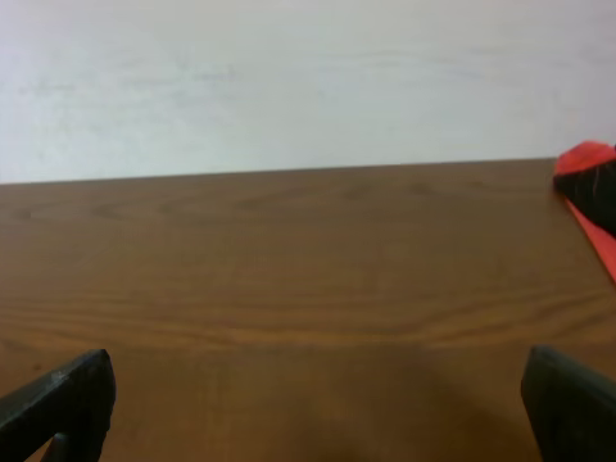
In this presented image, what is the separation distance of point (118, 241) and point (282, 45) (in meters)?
0.314

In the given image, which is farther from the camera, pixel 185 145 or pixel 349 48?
pixel 185 145

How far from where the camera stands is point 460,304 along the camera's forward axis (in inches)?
13.75

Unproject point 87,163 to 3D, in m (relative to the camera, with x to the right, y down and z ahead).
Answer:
(-0.331, -0.102, 0.629)

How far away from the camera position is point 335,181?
1.883 feet

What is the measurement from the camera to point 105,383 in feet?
0.309

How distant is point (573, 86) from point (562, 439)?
582 mm

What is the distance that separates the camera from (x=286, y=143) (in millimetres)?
590

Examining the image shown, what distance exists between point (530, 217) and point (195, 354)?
0.375m

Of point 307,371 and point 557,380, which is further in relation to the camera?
point 307,371

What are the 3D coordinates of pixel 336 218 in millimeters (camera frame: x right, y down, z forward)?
(34, -14, 487)

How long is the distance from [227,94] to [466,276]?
1.263 feet

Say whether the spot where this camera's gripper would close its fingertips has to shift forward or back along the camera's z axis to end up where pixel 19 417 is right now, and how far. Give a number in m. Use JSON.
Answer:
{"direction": "back", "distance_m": 0.027}

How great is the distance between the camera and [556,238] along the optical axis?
0.418 metres

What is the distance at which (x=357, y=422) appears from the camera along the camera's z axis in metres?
0.265

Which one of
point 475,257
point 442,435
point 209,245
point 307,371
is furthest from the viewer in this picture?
point 209,245

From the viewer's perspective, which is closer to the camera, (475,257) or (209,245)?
(475,257)

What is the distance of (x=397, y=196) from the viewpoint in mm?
522

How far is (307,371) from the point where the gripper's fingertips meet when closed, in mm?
219

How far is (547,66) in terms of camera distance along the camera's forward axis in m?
0.519

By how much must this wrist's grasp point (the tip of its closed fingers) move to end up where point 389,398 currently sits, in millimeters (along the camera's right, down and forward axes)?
(53, 78, 183)

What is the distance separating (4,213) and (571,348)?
2.223 feet

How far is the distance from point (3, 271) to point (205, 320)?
26.0 centimetres

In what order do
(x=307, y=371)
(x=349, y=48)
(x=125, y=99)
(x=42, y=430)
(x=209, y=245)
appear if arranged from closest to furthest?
1. (x=42, y=430)
2. (x=307, y=371)
3. (x=209, y=245)
4. (x=349, y=48)
5. (x=125, y=99)

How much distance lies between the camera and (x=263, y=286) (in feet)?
1.284

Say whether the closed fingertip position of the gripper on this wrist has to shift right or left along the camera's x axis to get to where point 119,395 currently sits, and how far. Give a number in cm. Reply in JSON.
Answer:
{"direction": "left", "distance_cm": 13.6}

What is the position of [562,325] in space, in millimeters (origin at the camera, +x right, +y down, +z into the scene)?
(198, 73, 319)
